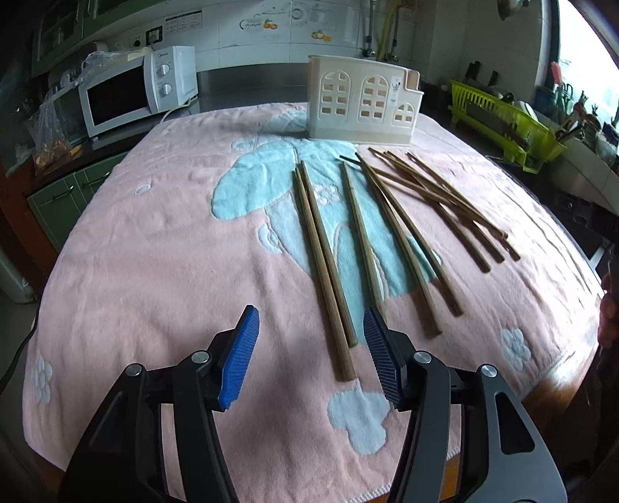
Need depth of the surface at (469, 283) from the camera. 179 mm
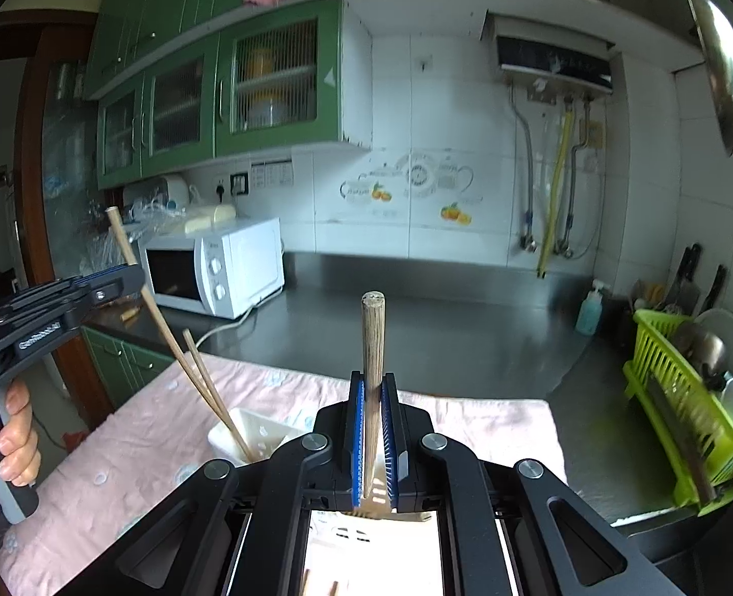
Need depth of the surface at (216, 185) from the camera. 1099 mm
